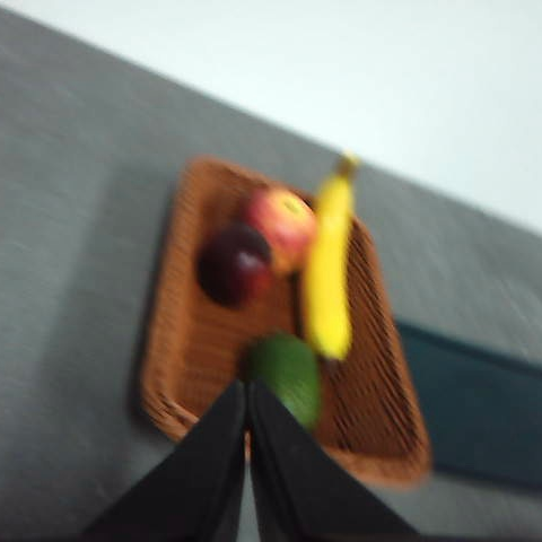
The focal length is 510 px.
With respect to the gripper tips, the lateral displacement of the banana at 326,271 is seven centimetres right.
Moving straight along its axis, the tool tip reaches the level of the red apple at 279,224 after thirty-two centimetres.
From the fingertips, the distance to the dull green avocado at 286,375 comes to twenty-one centimetres.
With the gripper as reference, the dark purple-red fruit at 234,263 sits to the left.
